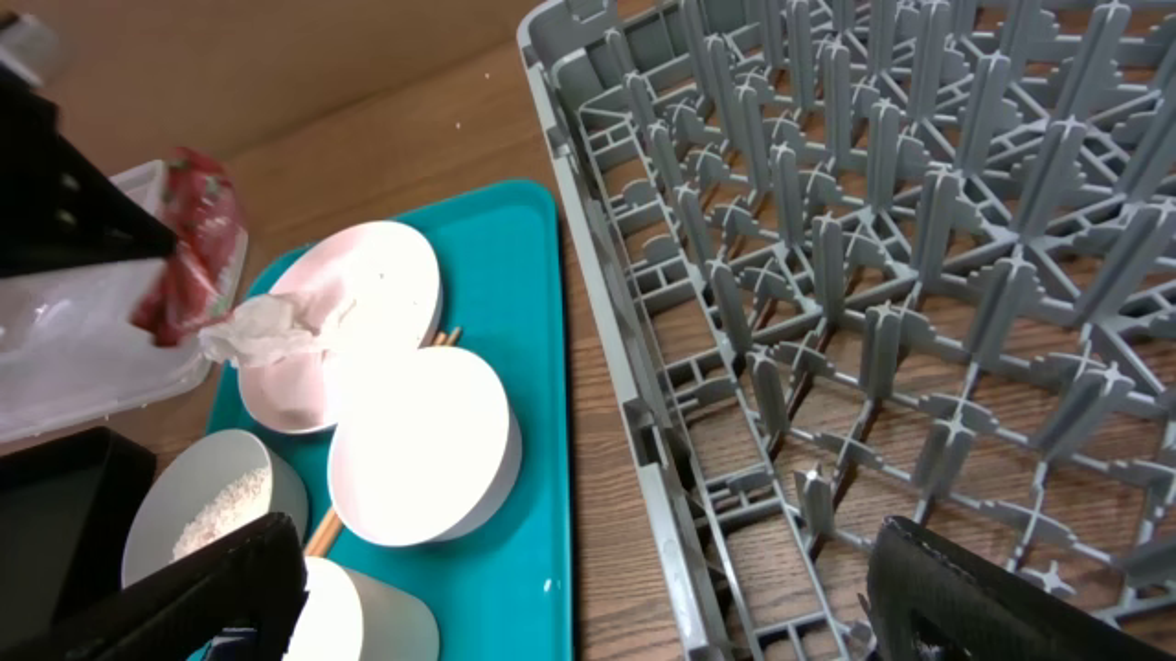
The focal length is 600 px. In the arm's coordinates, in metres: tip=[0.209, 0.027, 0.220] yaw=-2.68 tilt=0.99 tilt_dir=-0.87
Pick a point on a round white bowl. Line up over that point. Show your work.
Round white bowl: at (427, 447)
Spot straight below the gripper: (719, 615)
Error right in the image ≈ -0.185 m
Error up in the image ≈ 0.104 m
Image right, in the arm's axes = (cos(yaw), sin(yaw)) = (cos(-2.68), sin(-2.68)) = (-0.895, -0.445)
Image up, in the arm's axes = (-sin(yaw), cos(yaw)) = (0.445, -0.895)
Move = error right · image right + error up · image up = -0.185 · (-0.895, -0.445) + 0.104 · (0.445, -0.895) = (0.212, -0.011) m
Target = tip + move = (0.209, 0.027) + (0.212, -0.011) = (0.421, 0.016) m
Length of the move = √(0.212² + (-0.011)²) = 0.212 m
Already lined up (within 0.02 m)? 0.212 ≥ 0.02, so no
